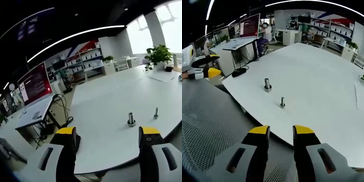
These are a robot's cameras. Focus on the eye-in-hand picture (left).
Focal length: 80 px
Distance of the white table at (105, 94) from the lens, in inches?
26.6
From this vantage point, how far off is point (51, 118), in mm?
661
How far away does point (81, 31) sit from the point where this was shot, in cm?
355.1
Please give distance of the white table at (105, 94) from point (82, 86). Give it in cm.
56.1
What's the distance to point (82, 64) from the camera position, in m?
5.291
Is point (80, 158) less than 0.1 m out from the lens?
Nope
